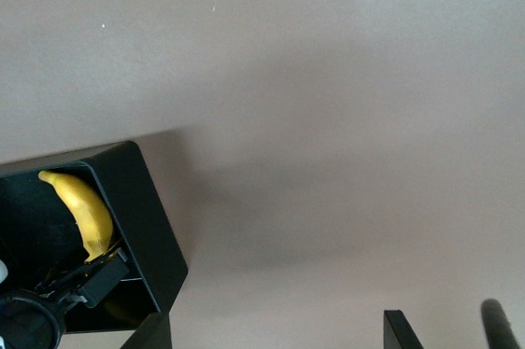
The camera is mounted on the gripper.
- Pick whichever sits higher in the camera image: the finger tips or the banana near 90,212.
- The banana near 90,212 is higher in the camera image.
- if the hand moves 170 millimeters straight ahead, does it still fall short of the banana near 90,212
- yes
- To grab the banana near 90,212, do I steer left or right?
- Left, that's it.
